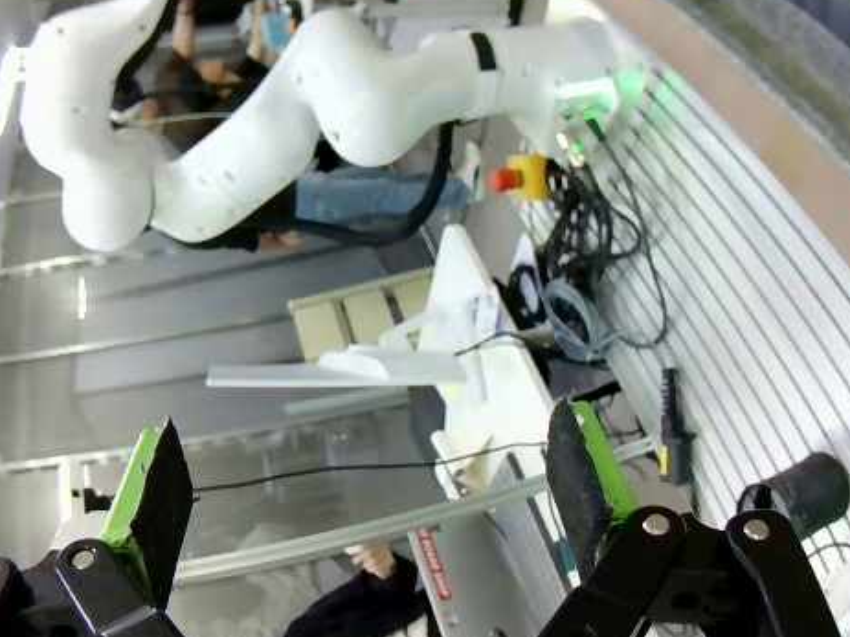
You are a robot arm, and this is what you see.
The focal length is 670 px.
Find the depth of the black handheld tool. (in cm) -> 75.4 centimetres.
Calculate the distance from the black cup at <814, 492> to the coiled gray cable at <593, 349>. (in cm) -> 44.2 centimetres.
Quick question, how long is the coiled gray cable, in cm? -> 13.4 centimetres.
